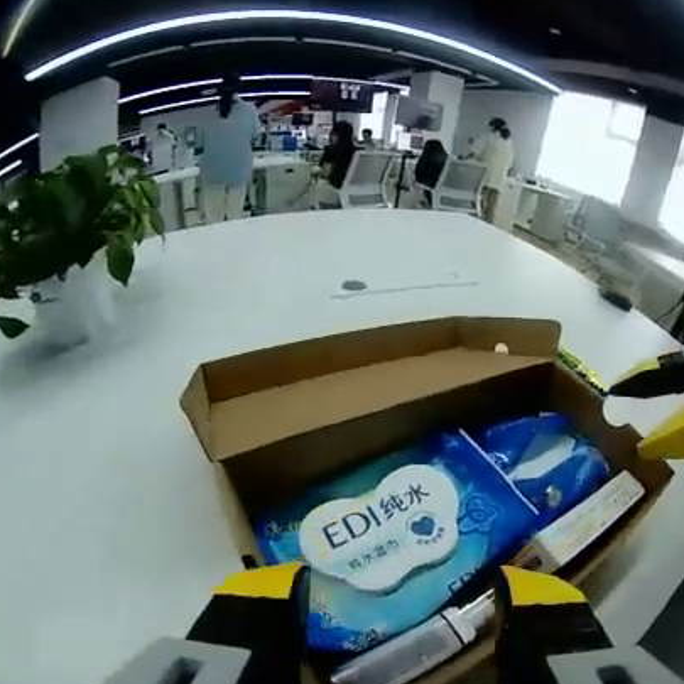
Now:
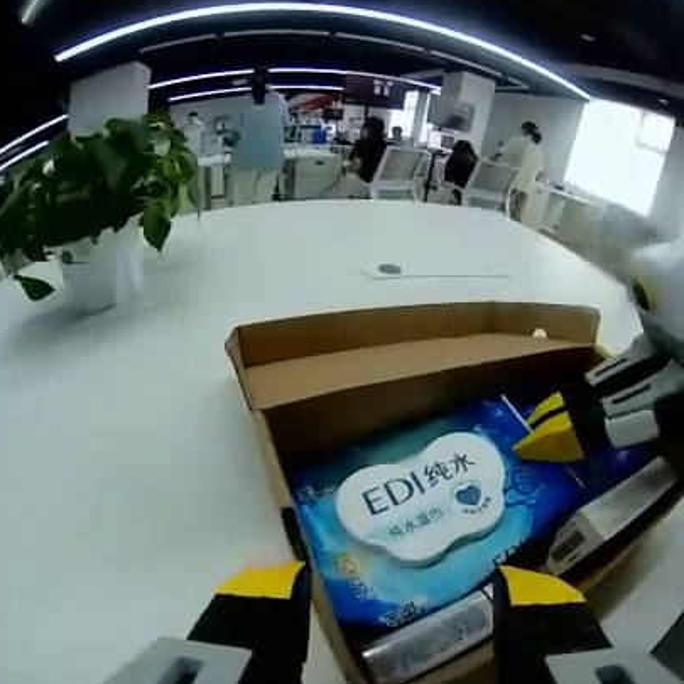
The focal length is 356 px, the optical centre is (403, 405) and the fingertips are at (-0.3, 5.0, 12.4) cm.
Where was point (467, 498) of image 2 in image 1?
[421, 528]
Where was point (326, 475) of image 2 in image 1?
[289, 511]
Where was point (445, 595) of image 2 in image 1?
[403, 621]
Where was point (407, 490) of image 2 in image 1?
[364, 523]
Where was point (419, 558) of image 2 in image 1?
[378, 587]
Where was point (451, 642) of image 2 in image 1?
[412, 665]
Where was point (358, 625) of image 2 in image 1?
[325, 651]
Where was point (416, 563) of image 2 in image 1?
[375, 592]
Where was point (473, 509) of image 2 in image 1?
[427, 539]
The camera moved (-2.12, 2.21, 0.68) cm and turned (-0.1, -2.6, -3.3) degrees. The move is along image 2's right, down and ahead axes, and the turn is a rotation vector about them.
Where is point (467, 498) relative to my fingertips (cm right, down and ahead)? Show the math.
In image 1: (421, 528)
Lens distortion: small
Corrected for the turn = (421, 528) rotated by (0.1, 2.6, 3.3) degrees = (430, 529)
Parallax in x = 430 - 467 = -37 px
Pixels from centre = 430 - 403 = 27 px
Depth = (focal length · move right - pixels from centre · move ahead) / parallax = (356 · (-2.12) - 27 · 0.68) / (-37) = (-754.72 - 18.36) / (-37) = -773.08 / (-37) = 20.9 cm
Right of the camera ≈ 3.9 cm
Down from the camera ≈ 5.7 cm
From the fingertips = (right, down, depth) - fingertips = (3.9, 5.7, 20.9) - (-0.3, 5.0, 12.4) = (4.2, 0.7, 8.5) cm
If I closed now, would that point be between the fingertips? no
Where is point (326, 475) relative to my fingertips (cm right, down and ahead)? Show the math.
In image 1: (289, 511)
Lens distortion: too large to triangulate
Estimated depth ≈ 22.0 cm
Right of the camera ≈ -4.9 cm
Down from the camera ≈ 4.5 cm
From the fingertips = (right, down, depth) - fingertips = (-4.9, 4.5, 22.0) - (-0.3, 5.0, 12.4) = (-4.6, -0.5, 9.6) cm
If I closed now, would that point be between the fingertips? no
